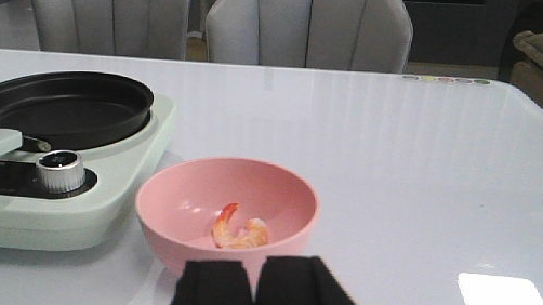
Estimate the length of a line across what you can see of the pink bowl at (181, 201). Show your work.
Actual size ≈ 12.0 cm
Edge pixels: (137, 205), (310, 230)
Size in pixels = √((310 − 137)² + (230 − 205)²) = 175 px
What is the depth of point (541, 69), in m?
1.45
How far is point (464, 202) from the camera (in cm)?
51.0
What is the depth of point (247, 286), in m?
0.10
